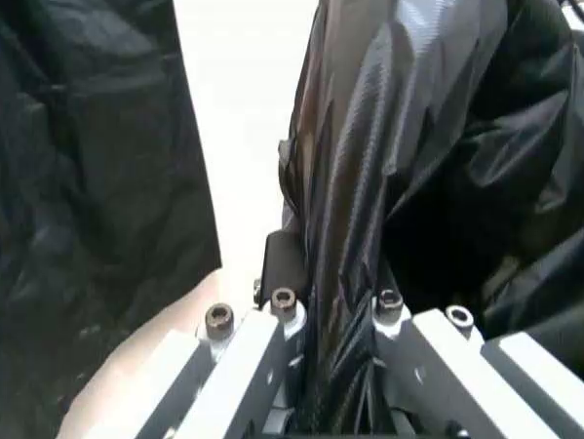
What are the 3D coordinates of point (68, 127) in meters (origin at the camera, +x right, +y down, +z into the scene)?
(-0.211, -0.065, 0.294)

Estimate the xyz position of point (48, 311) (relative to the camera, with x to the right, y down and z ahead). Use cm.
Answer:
(-22.2, 6.3, 28.1)

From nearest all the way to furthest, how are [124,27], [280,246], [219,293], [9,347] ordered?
[280,246] → [9,347] → [124,27] → [219,293]

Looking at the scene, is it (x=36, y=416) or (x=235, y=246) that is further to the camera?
(x=235, y=246)

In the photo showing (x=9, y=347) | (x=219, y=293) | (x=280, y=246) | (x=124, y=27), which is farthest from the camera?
(x=219, y=293)

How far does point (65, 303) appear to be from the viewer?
29.5 cm

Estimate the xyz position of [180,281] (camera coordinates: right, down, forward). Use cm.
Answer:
(-14.0, 5.9, 39.5)

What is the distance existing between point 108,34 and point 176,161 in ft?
0.379

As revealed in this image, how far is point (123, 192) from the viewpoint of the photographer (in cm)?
33.0

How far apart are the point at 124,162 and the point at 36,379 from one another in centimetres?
16.9

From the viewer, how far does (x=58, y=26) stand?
27.7 cm

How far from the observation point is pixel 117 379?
359 mm

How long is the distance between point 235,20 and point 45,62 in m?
0.296

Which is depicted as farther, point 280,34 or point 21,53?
point 280,34

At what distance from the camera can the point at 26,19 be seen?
0.857 feet

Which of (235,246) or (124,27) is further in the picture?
(235,246)

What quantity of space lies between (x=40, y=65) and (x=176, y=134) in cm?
13.2

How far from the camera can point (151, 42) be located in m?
0.345

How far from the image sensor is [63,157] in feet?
0.966

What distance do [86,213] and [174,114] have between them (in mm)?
124

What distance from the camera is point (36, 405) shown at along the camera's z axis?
276 mm

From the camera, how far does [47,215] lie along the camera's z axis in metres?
0.284

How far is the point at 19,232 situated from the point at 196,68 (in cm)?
26.8
